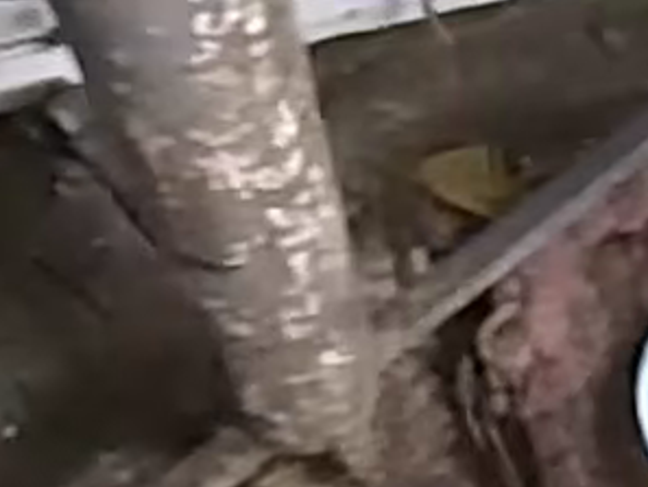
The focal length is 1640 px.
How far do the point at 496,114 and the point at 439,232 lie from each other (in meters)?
0.065

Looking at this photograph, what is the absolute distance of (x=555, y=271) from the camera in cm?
71.5

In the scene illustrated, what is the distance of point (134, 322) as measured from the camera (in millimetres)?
746

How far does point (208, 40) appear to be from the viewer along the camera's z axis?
0.399m

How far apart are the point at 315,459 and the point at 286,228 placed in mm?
194

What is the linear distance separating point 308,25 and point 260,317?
0.255 m

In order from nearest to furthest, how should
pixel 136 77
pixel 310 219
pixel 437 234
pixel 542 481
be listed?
1. pixel 136 77
2. pixel 310 219
3. pixel 542 481
4. pixel 437 234

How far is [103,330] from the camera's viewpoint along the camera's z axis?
2.461 feet

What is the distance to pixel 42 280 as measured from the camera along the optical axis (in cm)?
76.6

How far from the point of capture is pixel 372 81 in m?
0.800

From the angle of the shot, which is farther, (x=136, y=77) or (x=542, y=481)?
(x=542, y=481)

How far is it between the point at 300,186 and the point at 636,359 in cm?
25.9

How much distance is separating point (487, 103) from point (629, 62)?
0.071 meters

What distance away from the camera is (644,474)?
2.231 feet

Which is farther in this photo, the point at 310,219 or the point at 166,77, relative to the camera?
the point at 310,219

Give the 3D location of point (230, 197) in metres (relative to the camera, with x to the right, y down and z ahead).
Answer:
(-0.026, -0.013, 0.468)

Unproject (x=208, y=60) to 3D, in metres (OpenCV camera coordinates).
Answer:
(-0.028, -0.045, 0.405)

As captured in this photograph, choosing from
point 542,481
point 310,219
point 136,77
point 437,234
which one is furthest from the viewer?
point 437,234

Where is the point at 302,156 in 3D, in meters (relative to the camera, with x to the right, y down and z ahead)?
(-0.006, -0.025, 0.474)

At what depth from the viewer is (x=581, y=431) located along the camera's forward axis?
2.263ft

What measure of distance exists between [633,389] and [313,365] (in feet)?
0.544

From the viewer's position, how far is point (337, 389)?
2.041 feet

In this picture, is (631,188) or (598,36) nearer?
(631,188)
